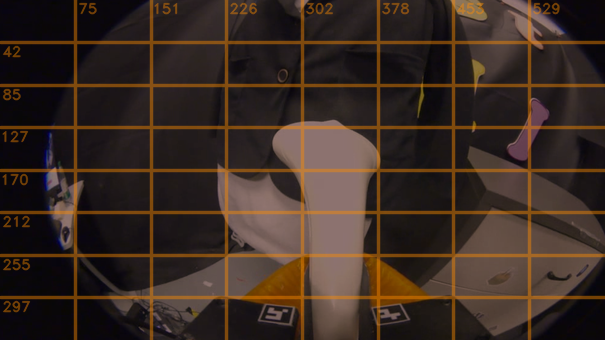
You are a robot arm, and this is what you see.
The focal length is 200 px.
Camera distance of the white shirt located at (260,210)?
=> roughly 331 mm
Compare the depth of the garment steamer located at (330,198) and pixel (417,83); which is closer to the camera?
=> the garment steamer located at (330,198)
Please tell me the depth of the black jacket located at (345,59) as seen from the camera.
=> roughly 211 mm
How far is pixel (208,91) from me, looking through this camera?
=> roughly 787 mm
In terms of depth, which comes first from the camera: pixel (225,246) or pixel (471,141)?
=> pixel (471,141)
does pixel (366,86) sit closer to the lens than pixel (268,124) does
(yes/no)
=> yes
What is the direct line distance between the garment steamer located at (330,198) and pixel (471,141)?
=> roughly 689 mm
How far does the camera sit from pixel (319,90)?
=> roughly 244 mm
